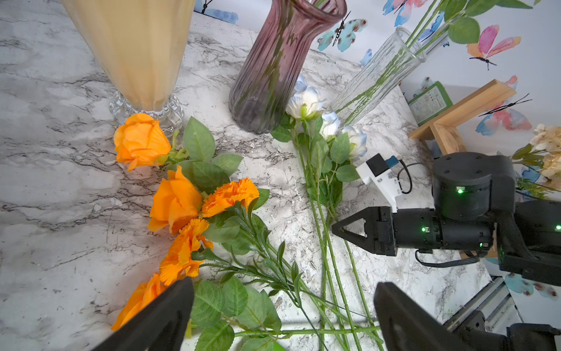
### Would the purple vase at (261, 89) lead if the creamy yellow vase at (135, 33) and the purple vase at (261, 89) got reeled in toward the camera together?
no

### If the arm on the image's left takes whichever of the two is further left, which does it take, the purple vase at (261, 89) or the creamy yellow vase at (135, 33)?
the creamy yellow vase

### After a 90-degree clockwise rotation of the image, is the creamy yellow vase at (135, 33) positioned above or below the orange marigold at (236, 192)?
above

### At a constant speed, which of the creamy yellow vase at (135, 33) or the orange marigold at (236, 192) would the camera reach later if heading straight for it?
the orange marigold

